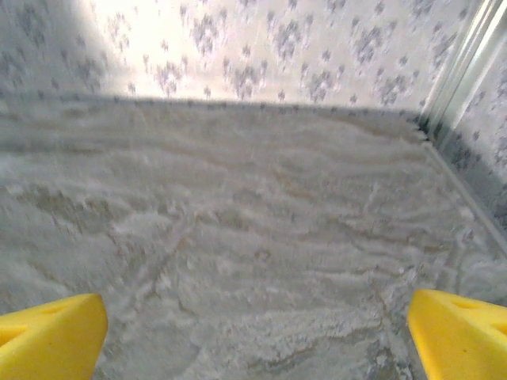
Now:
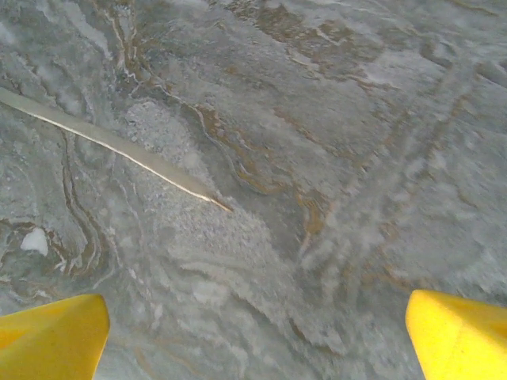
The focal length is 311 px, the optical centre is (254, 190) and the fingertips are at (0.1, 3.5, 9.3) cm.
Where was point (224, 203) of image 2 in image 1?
out of view
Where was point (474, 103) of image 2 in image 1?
[194, 238]
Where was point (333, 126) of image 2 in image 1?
[78, 268]
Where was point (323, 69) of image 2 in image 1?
[81, 229]
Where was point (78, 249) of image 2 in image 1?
out of view
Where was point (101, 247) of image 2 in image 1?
out of view
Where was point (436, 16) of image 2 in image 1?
[171, 190]
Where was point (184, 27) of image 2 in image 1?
out of view
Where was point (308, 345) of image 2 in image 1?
out of view
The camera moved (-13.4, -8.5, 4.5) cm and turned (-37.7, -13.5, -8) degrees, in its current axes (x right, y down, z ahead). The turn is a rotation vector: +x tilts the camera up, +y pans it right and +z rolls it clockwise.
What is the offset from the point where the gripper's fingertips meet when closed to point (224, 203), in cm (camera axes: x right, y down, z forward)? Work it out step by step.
Match in image 1: out of view, so can't triangulate
Estimated depth ≈ 21.5 cm
Right of the camera = (x − centre x) × depth ÷ focal length = (224 − 254) × 21.5 ÷ 311 = -2.1 cm
Down from the camera = (y − centre y) × depth ÷ focal length = (203 − 190) × 21.5 ÷ 311 = 0.9 cm
From the fingertips = (right, down, depth) − fingertips = (-2.1, 0.9, 21.5) − (0.1, 3.5, 9.3) = (-2.2, -2.6, 12.2) cm
Between the fingers? no
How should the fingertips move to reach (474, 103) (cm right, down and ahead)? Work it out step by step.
Match in image 1: (194, 238)
Lens distortion: small
With the camera's turn undone = (194, 238) rotated by (37.7, 13.5, 8) degrees = (277, 14)
Parallax in x = 277 − 474 = -197 px
Pixels from centre = 277 − 254 = 23 px
Depth = (focal length × move right − pixels from centre × move ahead) ÷ parallax = (311 × (-13.4) − 23 × 4.5) ÷ (-197) = (-4167.4 − 103.5) ÷ (-197) = -4270.9 ÷ (-197) = 21.7 cm
Right of the camera ≈ 15.6 cm
Down from the camera ≈ -6.2 cm
From the fingertips = (right, down, depth) − fingertips = (15.6, -6.2, 21.7) − (0.1, 3.5, 9.3) = (15.5, -9.7, 12.4) cm
Between the fingers? no
